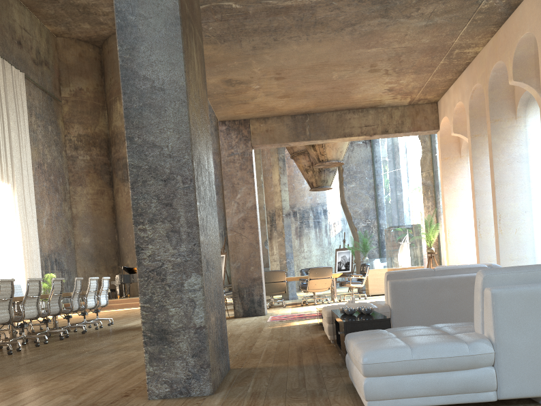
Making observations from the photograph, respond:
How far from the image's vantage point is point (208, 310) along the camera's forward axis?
13.4ft

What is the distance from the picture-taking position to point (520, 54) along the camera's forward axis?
7.98m

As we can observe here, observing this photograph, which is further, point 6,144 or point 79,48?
point 79,48

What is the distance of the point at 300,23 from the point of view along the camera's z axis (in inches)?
306

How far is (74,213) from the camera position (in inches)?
1019

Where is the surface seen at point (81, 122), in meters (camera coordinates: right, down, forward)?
(-8.13, -3.38, 26.69)

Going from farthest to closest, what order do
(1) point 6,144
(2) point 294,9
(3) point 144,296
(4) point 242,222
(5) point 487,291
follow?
(1) point 6,144 > (4) point 242,222 > (2) point 294,9 > (3) point 144,296 > (5) point 487,291

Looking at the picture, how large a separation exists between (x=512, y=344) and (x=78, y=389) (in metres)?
3.30

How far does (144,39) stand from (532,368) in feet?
10.4

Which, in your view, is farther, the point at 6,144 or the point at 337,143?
the point at 6,144

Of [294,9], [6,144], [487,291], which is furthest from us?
[6,144]

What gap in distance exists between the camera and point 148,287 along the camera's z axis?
4026 millimetres

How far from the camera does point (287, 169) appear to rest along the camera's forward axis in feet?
83.6

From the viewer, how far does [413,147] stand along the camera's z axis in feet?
135

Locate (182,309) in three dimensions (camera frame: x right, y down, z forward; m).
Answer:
(-0.59, 0.72, 4.00)

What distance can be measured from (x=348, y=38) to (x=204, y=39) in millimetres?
1924

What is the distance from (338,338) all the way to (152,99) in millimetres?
2850

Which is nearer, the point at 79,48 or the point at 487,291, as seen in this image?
the point at 487,291

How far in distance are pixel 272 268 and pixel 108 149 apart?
926cm

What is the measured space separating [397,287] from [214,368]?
9.11ft

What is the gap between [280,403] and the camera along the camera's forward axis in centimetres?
349

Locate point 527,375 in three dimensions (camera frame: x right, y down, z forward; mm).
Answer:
(1311, 875, 2945)

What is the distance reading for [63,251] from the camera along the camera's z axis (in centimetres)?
2437
